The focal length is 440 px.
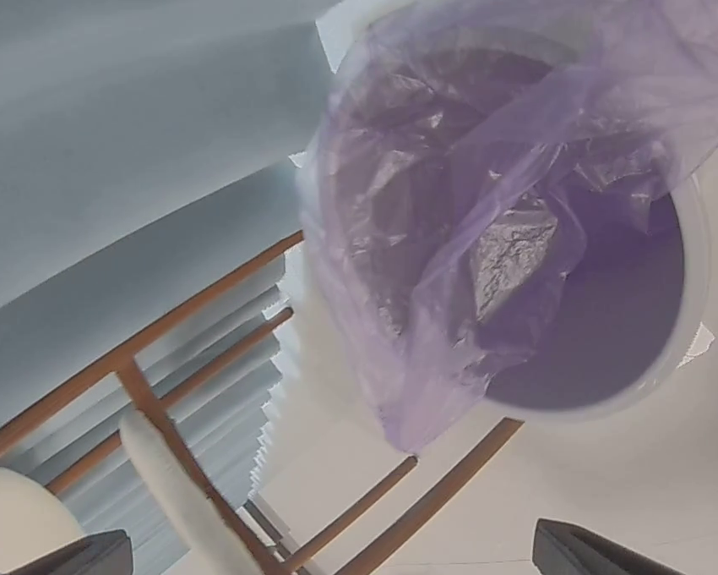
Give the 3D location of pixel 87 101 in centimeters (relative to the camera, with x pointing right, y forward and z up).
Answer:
(-22.9, 32.2, 16.3)

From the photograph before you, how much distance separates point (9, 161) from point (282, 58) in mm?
300

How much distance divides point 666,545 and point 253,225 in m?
0.733

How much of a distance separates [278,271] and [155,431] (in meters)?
0.433

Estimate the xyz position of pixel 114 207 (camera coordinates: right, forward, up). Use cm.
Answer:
(-22.0, 36.2, 7.5)

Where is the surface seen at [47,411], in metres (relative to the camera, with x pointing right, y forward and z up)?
(-0.370, 0.436, -0.141)

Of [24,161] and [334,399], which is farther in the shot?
[334,399]

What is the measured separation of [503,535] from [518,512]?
131 millimetres

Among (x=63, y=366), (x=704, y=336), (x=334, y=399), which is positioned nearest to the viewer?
(x=704, y=336)

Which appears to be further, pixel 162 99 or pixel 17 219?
pixel 162 99

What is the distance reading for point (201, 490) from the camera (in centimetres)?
43.6

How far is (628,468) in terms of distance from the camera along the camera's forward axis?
1.602ft

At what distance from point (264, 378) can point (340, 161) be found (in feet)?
2.877

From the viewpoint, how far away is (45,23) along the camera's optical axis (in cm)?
18.9

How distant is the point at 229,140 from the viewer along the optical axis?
43.4 cm

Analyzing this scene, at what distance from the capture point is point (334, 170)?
0.892 ft

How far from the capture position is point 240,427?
111.6 centimetres

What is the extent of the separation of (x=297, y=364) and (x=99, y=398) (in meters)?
0.553

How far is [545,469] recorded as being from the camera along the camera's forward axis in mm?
614

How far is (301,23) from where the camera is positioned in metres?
0.469

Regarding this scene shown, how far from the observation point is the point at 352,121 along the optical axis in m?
0.245

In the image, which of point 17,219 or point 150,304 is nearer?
point 17,219

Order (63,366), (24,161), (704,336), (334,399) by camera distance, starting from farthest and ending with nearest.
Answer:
(334,399), (63,366), (704,336), (24,161)
